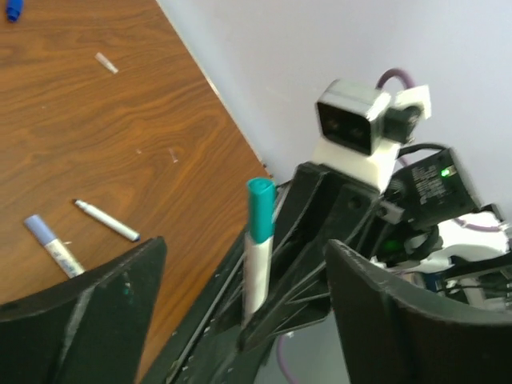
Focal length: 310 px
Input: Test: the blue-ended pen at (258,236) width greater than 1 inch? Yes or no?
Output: no
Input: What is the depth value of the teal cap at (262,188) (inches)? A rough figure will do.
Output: 5 inches
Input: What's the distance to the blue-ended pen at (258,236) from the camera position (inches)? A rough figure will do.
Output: 6 inches
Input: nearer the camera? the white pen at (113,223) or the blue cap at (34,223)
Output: the blue cap
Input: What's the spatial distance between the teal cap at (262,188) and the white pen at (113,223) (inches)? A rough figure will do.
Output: 11 inches
